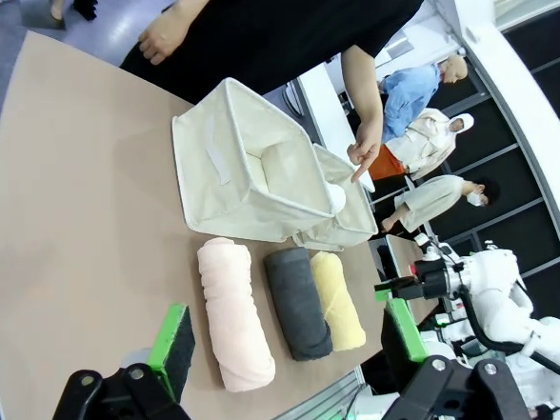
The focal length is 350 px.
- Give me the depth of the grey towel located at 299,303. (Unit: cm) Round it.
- 58 centimetres.
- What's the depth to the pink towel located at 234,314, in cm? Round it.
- 44 centimetres.
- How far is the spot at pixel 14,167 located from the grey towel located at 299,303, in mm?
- 478 millimetres.
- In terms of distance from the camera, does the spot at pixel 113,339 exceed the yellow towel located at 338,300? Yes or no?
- No.
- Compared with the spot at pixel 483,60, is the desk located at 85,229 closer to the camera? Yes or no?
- Yes.
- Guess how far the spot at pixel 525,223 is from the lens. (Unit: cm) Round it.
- 338 centimetres.
